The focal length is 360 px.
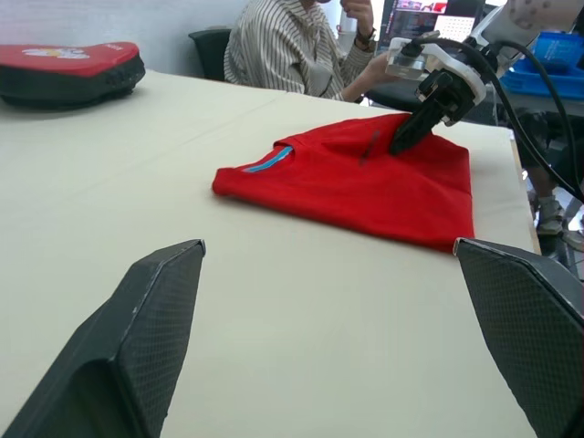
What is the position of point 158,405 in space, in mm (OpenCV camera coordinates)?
(-25, 35, 66)

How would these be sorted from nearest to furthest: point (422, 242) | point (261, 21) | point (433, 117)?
point (422, 242), point (433, 117), point (261, 21)

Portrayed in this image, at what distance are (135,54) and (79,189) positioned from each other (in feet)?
1.243

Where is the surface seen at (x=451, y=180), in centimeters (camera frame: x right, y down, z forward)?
(16.8, -3.9, 37.3)

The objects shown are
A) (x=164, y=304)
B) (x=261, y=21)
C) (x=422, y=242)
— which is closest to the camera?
(x=164, y=304)

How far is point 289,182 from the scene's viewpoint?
35.5cm

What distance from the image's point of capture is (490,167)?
43.8cm

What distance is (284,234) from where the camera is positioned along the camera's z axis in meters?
0.291

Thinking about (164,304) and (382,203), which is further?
(382,203)

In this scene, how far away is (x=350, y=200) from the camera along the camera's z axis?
0.334 metres

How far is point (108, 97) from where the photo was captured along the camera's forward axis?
585mm

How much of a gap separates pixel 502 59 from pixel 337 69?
0.735 metres

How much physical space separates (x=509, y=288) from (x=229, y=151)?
0.401 metres

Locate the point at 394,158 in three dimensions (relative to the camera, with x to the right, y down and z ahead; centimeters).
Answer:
(11.9, -6.7, 40.8)

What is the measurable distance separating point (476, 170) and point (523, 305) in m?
0.407

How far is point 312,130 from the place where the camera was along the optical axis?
0.444m

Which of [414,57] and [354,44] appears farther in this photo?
[354,44]

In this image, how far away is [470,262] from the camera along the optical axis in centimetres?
9.4

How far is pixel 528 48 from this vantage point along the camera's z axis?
1.298ft

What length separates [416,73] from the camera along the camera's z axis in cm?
40.1

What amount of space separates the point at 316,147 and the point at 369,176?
0.239 feet

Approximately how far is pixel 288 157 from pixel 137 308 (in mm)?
339
